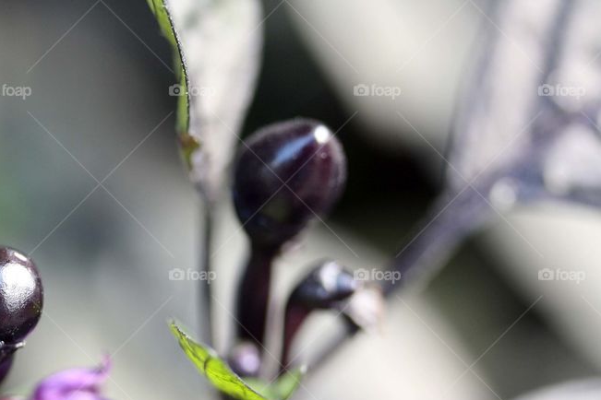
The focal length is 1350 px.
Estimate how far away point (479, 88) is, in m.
0.20
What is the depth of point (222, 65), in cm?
17.1
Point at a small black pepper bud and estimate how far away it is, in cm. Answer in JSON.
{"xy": [287, 180], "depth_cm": 14.9}
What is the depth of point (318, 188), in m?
0.15
